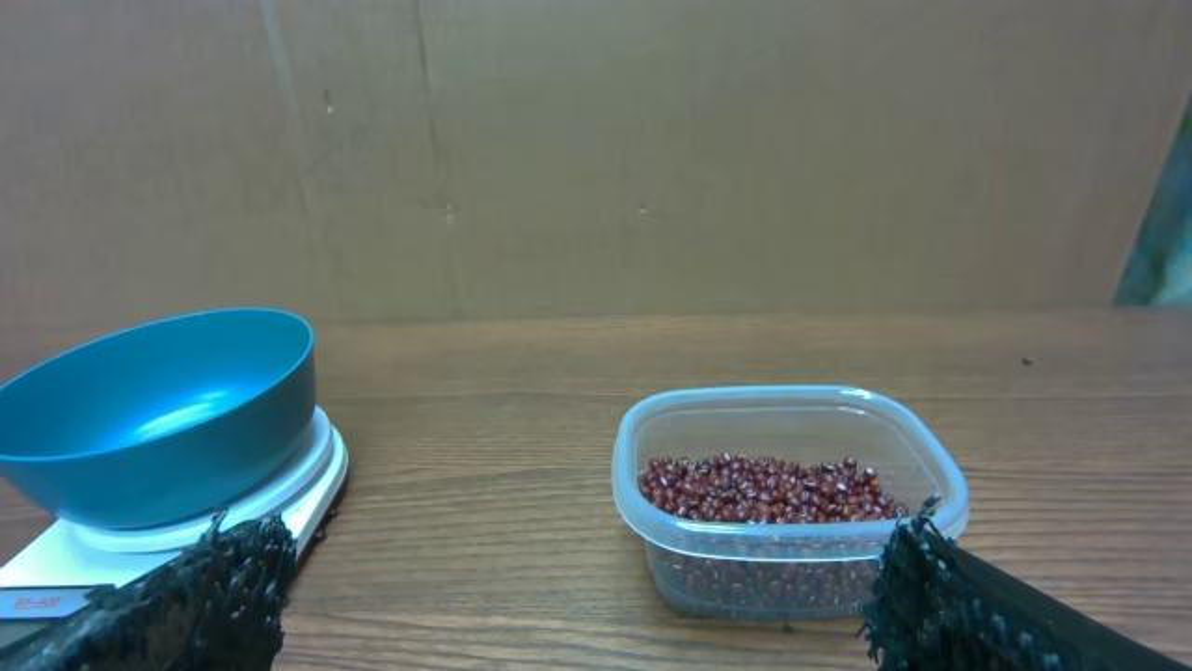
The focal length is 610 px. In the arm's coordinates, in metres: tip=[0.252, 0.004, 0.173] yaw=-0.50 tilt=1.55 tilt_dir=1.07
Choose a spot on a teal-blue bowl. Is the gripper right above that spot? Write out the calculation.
Teal-blue bowl: at (155, 414)
Spot straight below the gripper: below the picture
Offset right in the picture ≈ -0.300 m
Offset up in the picture ≈ 0.263 m
Picture right, in the arm's axes = (cos(yaw), sin(yaw)) = (cos(-0.50), sin(-0.50)) = (0.878, -0.479)
Picture up, in the arm's axes = (-sin(yaw), cos(yaw)) = (0.479, 0.878)
Move = offset right × picture right + offset up × picture up = -0.300 × (0.878, -0.479) + 0.263 × (0.479, 0.878) = (-0.137, 0.375) m
Target = tip + move = (0.252, 0.004) + (-0.137, 0.375) = (0.115, 0.379) m
Length of the move = √((-0.137)² + 0.375²) = 0.399 m
Lined up (within 0.02 m)? 0.399 ≥ 0.02, so no
